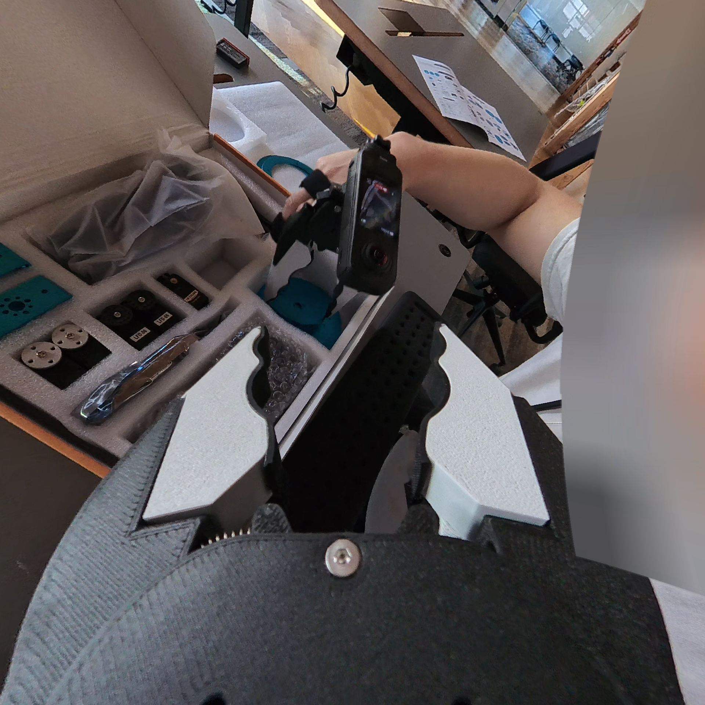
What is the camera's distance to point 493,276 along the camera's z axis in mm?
1352

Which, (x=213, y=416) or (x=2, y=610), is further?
(x=2, y=610)

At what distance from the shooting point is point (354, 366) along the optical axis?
15.76 inches

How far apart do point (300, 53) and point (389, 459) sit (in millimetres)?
3030

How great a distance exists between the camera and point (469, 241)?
1.41 m

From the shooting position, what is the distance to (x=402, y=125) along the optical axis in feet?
3.02

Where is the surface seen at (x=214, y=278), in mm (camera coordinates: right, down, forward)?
(-167, -89, 358)

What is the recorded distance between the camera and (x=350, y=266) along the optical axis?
0.21 meters

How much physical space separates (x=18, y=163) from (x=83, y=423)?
0.703ft

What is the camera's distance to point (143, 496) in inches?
2.51

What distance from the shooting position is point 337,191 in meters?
0.24

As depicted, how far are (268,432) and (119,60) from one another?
17.07 inches

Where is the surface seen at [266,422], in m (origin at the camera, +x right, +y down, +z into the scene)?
(-0.024, 0.019, 0.081)

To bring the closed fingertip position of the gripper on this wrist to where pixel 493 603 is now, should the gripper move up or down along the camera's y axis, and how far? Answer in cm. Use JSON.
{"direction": "down", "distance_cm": 5.2}

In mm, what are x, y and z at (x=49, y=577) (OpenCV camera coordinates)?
(-53, 39, 52)

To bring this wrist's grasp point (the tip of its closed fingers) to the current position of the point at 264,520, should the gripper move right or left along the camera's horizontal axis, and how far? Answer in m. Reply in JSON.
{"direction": "left", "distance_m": 0.017}

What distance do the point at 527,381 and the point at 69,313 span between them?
489 mm

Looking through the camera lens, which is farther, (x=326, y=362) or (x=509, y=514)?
(x=326, y=362)

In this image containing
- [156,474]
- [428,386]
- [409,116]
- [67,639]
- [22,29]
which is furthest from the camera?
[409,116]

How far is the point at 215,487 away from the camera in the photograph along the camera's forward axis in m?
0.07

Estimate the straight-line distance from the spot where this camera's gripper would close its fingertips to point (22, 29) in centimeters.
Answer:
38.4

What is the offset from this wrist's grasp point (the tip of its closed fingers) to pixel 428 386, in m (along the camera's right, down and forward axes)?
(0.118, 0.066, 0.305)

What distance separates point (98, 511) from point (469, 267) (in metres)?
2.19

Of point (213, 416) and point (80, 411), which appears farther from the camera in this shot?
point (80, 411)

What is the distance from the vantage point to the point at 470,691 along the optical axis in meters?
0.04

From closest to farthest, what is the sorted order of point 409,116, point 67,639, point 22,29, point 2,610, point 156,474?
point 67,639, point 156,474, point 2,610, point 22,29, point 409,116

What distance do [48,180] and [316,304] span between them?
0.898 ft
